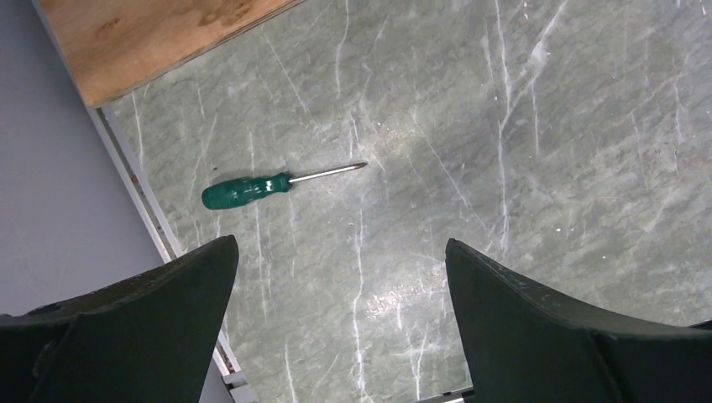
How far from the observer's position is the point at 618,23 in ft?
0.919

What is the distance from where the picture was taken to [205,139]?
363mm

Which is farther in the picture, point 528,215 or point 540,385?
point 528,215

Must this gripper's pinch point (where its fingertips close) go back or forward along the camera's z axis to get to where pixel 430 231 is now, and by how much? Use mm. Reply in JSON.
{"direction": "forward", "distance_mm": 186}

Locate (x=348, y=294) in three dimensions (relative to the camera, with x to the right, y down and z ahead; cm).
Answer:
(-0.7, 9.0, 36.2)

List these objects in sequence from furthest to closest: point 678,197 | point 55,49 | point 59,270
point 55,49, point 59,270, point 678,197

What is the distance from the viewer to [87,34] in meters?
0.355

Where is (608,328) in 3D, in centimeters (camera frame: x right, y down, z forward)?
(4.2, 2.1, 6.0)

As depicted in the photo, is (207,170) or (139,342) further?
(207,170)

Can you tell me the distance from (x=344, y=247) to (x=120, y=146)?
280 millimetres

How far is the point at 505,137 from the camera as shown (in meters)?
0.310

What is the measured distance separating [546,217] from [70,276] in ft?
1.415

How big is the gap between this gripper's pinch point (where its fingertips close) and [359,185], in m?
0.195

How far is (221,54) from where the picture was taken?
34.6 centimetres

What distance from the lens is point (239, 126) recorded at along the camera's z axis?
354 millimetres

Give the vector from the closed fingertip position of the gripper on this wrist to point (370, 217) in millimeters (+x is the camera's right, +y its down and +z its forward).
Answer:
(21, -5, 195)

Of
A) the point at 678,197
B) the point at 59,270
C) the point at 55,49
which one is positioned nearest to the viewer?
the point at 678,197

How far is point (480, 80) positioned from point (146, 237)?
1.303ft

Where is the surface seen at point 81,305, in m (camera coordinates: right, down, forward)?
(-0.060, 0.022, 0.078)

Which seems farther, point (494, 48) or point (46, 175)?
point (46, 175)

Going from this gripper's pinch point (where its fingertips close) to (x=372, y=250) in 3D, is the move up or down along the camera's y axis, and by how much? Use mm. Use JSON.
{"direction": "down", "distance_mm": 28}

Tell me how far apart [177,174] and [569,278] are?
39.1cm

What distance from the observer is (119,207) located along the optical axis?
40.6 cm

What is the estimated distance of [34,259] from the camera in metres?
0.308

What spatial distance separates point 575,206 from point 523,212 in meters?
0.042

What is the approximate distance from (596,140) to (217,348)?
1.446 feet

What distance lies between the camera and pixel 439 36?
30.6 cm
